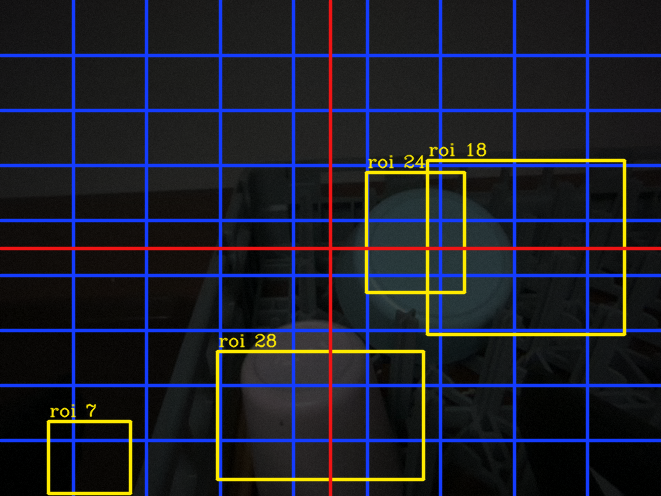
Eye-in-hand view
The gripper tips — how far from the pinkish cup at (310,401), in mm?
81

